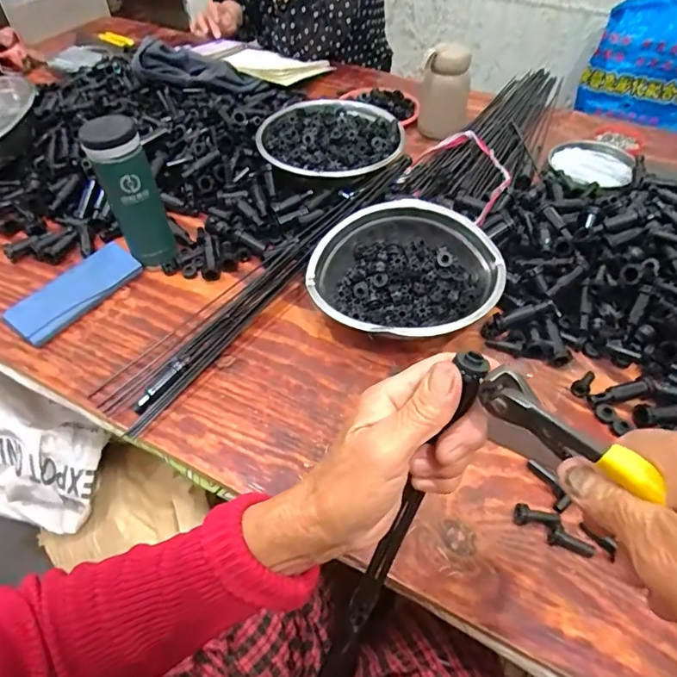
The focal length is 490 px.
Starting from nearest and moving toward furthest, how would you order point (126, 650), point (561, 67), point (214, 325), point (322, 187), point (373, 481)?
point (373, 481) → point (126, 650) → point (214, 325) → point (322, 187) → point (561, 67)

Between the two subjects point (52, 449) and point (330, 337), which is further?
point (52, 449)

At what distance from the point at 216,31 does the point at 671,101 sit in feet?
4.090

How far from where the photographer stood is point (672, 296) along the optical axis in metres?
0.560

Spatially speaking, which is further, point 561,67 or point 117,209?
point 561,67

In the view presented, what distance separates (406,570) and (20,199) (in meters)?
0.775

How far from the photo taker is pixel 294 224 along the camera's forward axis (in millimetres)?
676

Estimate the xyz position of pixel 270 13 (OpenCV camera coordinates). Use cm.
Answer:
(-15.1, -72.6, 110.0)

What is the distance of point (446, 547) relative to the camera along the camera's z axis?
0.427 metres

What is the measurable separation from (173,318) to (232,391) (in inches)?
5.57

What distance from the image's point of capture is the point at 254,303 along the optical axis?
0.590m

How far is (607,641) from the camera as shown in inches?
15.02

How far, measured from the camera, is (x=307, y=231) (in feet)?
2.169

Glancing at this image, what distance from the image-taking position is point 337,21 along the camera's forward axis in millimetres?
1031

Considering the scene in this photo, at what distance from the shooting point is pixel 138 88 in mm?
865

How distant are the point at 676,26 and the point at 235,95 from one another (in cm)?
118.0

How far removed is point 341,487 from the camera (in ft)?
0.821

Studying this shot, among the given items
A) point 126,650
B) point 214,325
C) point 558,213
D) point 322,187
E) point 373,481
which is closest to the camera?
point 373,481

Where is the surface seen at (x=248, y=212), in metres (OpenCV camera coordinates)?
(-0.127, -0.179, 0.698)

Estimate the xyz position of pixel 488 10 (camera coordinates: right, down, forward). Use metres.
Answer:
(0.487, -1.063, 1.598)

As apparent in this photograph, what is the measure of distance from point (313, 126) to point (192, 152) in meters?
0.194

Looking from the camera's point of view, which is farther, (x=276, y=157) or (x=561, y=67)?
(x=561, y=67)

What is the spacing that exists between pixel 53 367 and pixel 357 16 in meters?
1.028
